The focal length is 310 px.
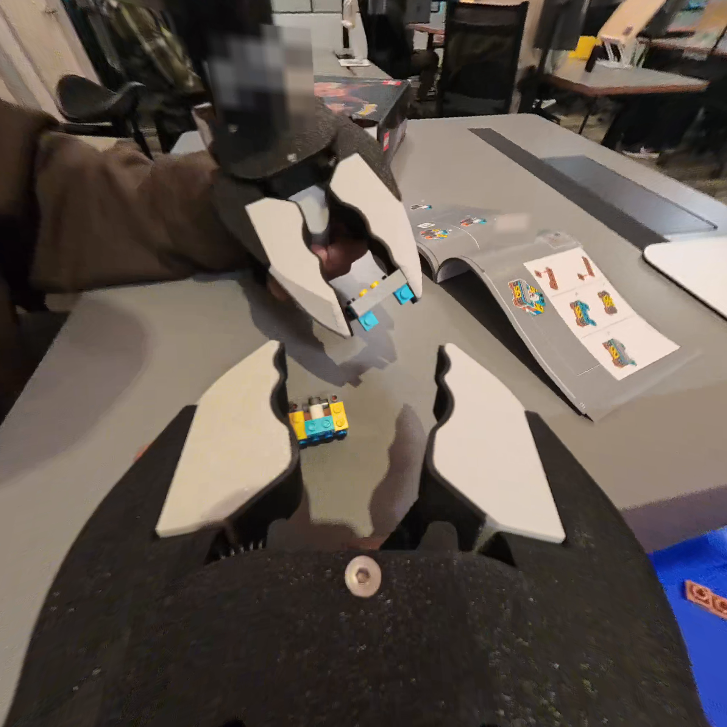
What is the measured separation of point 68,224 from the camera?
263 millimetres

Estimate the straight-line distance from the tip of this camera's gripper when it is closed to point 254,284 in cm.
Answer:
19.6

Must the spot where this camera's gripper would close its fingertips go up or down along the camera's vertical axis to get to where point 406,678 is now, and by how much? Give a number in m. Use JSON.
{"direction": "down", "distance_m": 0.050}

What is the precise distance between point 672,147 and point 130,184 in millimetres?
4572

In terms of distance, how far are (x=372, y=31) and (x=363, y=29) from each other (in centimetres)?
33.0

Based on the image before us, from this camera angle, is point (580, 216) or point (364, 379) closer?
point (364, 379)

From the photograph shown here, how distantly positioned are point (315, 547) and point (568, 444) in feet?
0.532

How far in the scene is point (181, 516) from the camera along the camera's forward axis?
2.43 inches

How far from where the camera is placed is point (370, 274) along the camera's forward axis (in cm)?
30.5

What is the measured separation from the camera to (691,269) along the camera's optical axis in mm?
303

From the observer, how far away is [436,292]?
286mm

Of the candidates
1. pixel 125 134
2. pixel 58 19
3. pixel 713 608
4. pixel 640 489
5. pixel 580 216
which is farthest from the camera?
pixel 58 19

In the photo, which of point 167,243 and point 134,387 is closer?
point 134,387

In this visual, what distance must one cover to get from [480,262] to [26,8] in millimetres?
4094

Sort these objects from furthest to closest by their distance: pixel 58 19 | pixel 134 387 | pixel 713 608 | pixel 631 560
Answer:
1. pixel 58 19
2. pixel 134 387
3. pixel 713 608
4. pixel 631 560

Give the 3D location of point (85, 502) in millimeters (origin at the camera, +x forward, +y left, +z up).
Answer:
(168, 153, -76)

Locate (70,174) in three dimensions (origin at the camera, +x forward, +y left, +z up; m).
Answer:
(0.253, 0.243, 0.157)

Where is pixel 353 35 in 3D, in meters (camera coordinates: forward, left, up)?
(1.945, 0.062, 2.089)

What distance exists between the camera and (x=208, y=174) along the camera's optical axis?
0.251 m

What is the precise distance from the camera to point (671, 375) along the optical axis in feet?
0.737

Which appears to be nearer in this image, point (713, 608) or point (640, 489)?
point (713, 608)

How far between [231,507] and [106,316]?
0.947 feet

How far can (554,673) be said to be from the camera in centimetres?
4.1

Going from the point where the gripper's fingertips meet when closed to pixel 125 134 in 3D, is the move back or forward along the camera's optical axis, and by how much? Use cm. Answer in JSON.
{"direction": "forward", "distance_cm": 28.7}

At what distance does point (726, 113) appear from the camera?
240.5cm

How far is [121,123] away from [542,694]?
0.640 m

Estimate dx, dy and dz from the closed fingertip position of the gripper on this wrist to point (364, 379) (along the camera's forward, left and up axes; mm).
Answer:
(78, -1, -20)
